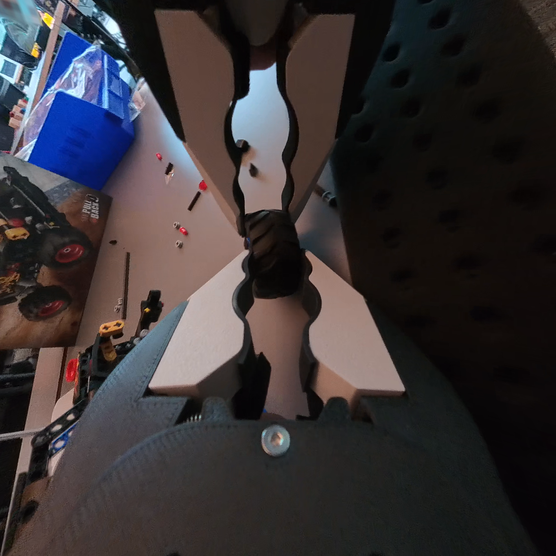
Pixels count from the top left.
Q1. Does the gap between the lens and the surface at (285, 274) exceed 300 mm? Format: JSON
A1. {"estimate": false}

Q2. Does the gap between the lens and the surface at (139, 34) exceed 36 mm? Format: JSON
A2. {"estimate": true}

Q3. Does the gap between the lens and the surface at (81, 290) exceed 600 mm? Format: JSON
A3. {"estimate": false}

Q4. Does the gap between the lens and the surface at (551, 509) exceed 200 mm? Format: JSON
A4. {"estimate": false}

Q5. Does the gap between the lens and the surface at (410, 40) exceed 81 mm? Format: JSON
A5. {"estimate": true}

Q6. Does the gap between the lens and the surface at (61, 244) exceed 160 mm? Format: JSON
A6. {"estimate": true}

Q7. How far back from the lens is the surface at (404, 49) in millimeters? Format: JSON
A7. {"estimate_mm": 126}

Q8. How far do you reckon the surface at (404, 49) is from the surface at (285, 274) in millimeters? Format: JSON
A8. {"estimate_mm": 137}

